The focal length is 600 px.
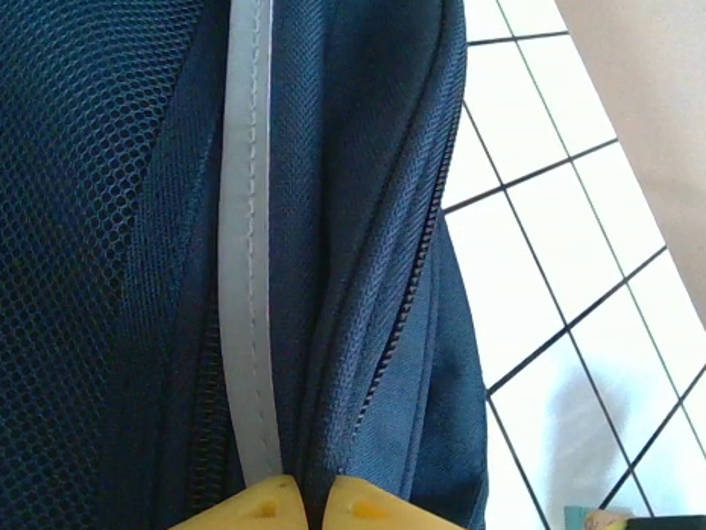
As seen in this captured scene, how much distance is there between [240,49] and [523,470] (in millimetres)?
281

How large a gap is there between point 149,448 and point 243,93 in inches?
3.06

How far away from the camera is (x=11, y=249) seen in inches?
4.99

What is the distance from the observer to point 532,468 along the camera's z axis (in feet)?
1.102

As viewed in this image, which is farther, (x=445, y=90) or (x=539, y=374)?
(x=539, y=374)

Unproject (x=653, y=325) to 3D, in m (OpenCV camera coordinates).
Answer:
(0.229, 0.047, 0.477)

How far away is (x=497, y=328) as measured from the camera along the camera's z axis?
0.353m

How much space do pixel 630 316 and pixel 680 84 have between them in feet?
0.759

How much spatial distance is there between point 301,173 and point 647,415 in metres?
0.395

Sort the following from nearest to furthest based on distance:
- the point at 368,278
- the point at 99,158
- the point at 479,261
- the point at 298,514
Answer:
the point at 298,514, the point at 368,278, the point at 99,158, the point at 479,261

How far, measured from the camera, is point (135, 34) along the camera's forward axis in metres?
0.148

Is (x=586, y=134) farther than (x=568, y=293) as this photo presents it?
Yes

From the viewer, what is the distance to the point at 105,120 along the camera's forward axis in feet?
0.455

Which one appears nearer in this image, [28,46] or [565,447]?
[28,46]

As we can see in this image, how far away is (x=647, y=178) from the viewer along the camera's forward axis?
0.583 m

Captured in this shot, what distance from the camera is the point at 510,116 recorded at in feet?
1.427

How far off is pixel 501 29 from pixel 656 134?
205mm

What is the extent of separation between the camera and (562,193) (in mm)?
449

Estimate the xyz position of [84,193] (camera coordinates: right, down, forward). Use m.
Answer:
(-0.061, -0.016, 0.133)

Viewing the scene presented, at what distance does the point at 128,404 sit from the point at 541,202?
356mm

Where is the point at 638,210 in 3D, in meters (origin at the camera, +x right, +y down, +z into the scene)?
(0.236, -0.045, 0.522)

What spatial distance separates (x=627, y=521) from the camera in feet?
0.978

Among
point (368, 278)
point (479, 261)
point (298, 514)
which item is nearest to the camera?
point (298, 514)
